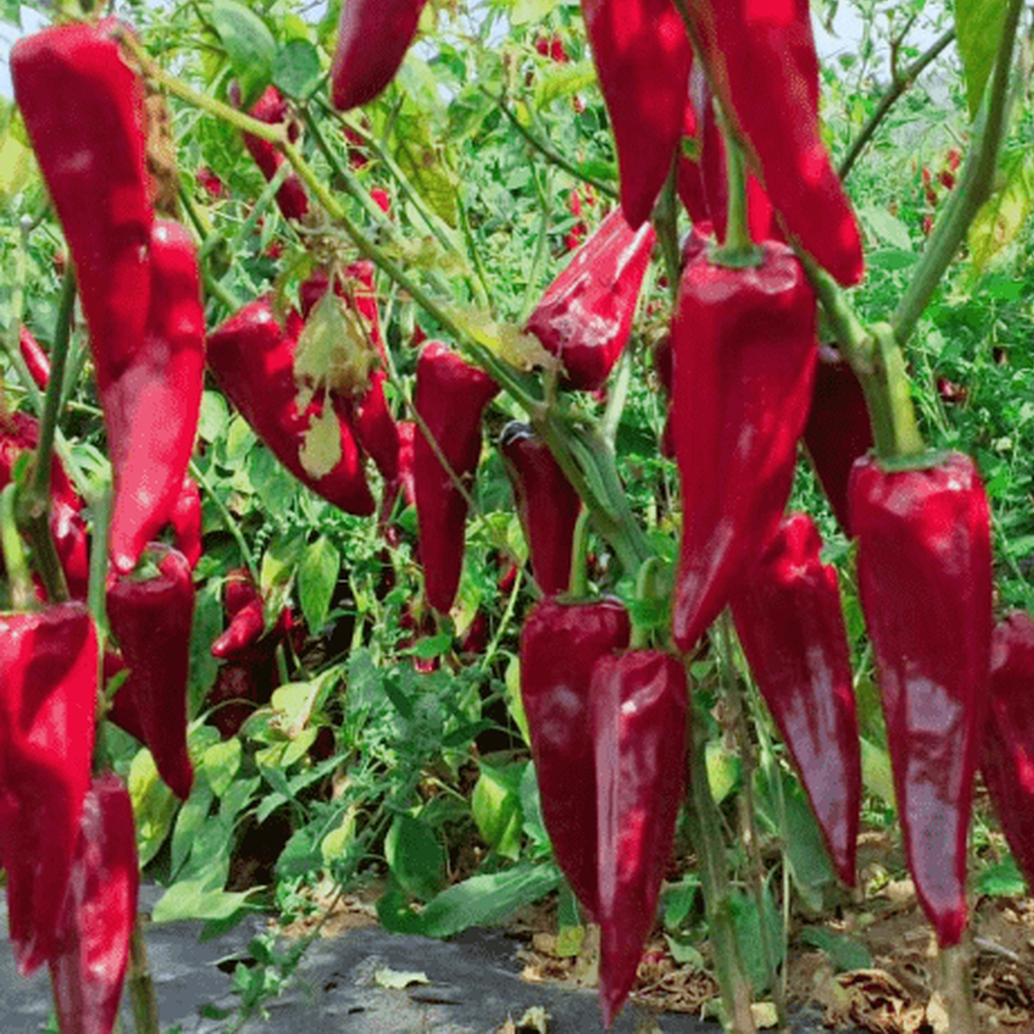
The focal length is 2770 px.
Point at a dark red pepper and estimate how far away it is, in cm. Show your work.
Position in the image: (929, 657)
Opposite edges: (920, 468), (947, 945)
Span in pixels = √((947 - 920)² + (945 - 468)²) = 478 px
Physical span ≈ 13.3 cm
Distance from the camera = focal length · physical span / span in pixels = 2770 · 13.3 / 478 = 77.1 cm
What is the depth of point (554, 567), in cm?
96.3
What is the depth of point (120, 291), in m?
0.844
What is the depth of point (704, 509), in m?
0.774
